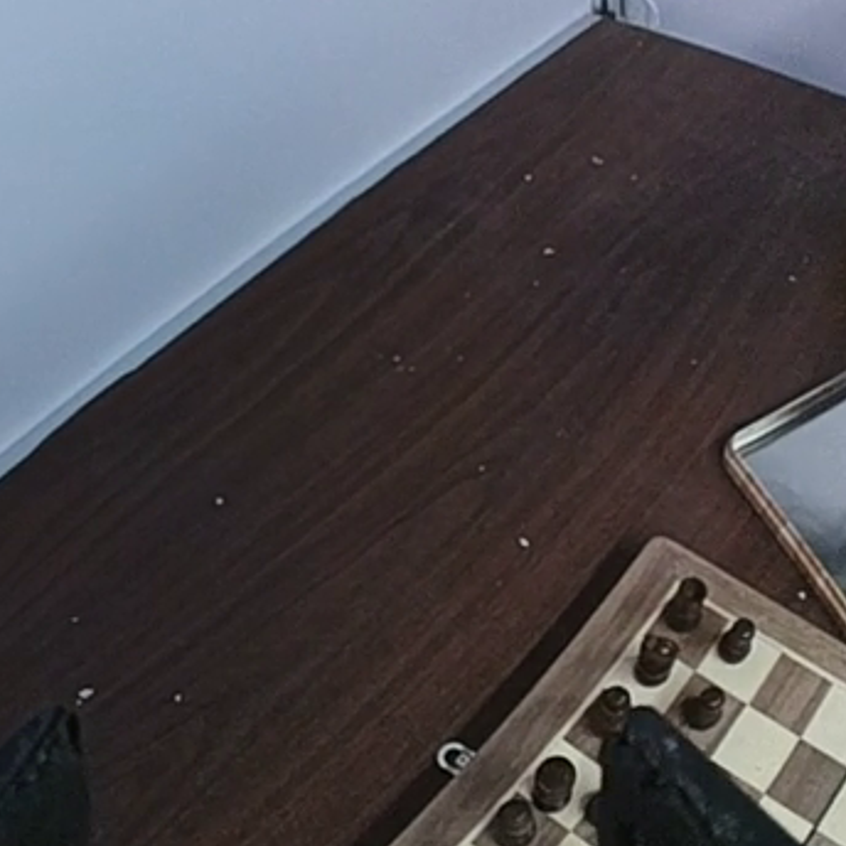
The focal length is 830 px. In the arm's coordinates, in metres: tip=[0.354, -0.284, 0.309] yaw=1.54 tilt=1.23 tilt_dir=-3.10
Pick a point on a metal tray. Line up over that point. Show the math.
Metal tray: pixel (820, 468)
Going straight down, the gripper lands: below the image
Gap right in the image ≈ 0.211 m
Gap up in the image ≈ 0.210 m
Image right, in the arm's axes = (cos(yaw), sin(yaw)) = (cos(1.54), sin(1.54)) = (0.031, 1.000)
Image up, in the arm's axes = (-sin(yaw), cos(yaw)) = (-1.000, 0.031)
Move = gap right × image right + gap up × image up = 0.211 × (0.031, 1.000) + 0.210 × (-1.000, 0.031) = (-0.203, 0.218) m
New position = tip + move = (0.354, -0.284) + (-0.203, 0.218) = (0.151, -0.066) m
Distance to move = √((-0.203)² + 0.218²) = 0.298 m
Already lined up (within 0.02 m)? 0.298 ≥ 0.02, so no
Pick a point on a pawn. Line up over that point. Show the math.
Pawn: pixel (684, 611)
Going straight down, the gripper lands: below the image
Gap right in the image ≈ 0.104 m
Gap up in the image ≈ 0.125 m
Image right, in the arm's axes = (cos(yaw), sin(yaw)) = (cos(1.54), sin(1.54)) = (0.031, 1.000)
Image up, in the arm's axes = (-sin(yaw), cos(yaw)) = (-1.000, 0.031)
Move = gap right × image right + gap up × image up = 0.104 × (0.031, 1.000) + 0.125 × (-1.000, 0.031) = (-0.122, 0.108) m
New position = tip + move = (0.354, -0.284) + (-0.122, 0.108) = (0.232, -0.176) m
Distance to move = √((-0.122)² + 0.108²) = 0.163 m
Already lined up (within 0.02 m)? 0.163 ≥ 0.02, so no
